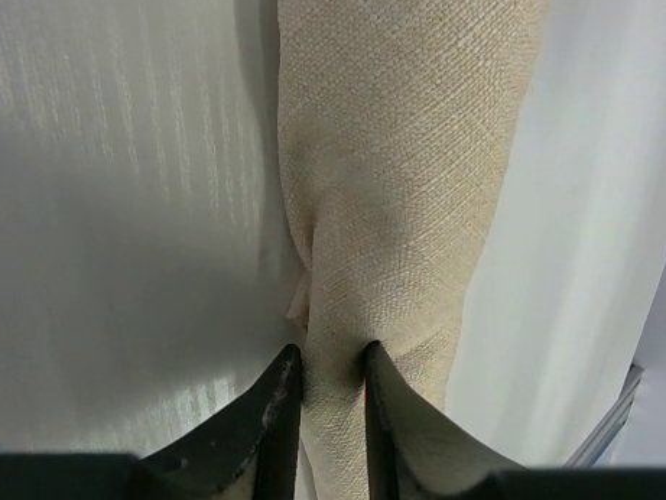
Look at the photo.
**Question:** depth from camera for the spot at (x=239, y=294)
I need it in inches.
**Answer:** 5.2 inches

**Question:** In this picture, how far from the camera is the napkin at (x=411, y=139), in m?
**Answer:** 0.118 metres

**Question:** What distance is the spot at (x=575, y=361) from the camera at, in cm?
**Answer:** 39.8 centimetres

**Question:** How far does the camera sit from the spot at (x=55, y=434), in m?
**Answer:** 0.108 metres

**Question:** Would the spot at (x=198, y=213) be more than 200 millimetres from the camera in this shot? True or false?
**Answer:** False

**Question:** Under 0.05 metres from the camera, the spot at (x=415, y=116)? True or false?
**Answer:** False

